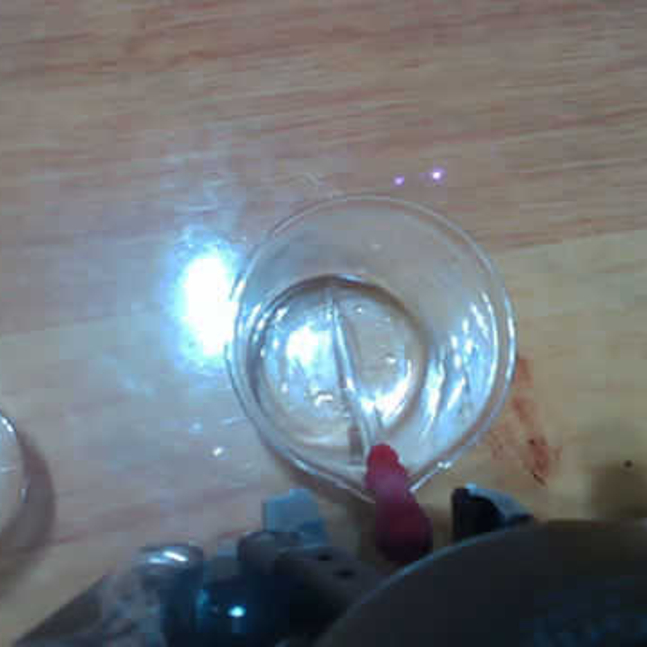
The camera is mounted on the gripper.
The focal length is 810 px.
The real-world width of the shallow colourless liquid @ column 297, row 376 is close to 77 mm.
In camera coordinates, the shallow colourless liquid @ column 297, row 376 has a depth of 321 mm.
